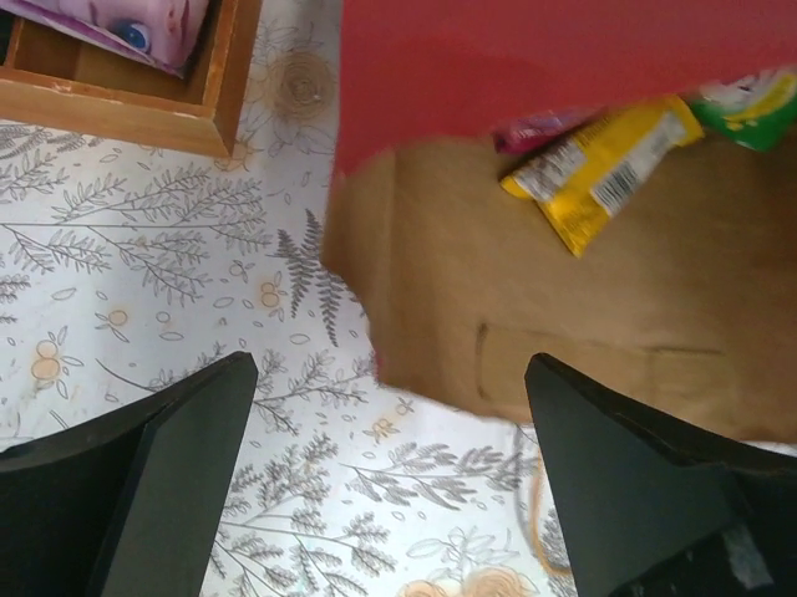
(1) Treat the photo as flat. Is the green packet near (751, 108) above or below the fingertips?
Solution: The green packet near (751, 108) appears above the fingertips in the photo.
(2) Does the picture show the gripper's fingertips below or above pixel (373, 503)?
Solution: In the picture, the gripper's fingertips are above pixel (373, 503).
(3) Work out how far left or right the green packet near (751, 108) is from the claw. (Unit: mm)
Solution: About 205 millimetres right.
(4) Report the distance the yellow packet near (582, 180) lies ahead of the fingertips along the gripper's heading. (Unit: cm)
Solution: About 14.4 centimetres, forward only.
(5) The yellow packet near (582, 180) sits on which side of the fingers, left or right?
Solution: The answer is right.
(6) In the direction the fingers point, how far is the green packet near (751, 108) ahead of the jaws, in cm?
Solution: The green packet near (751, 108): 18.1 centimetres.
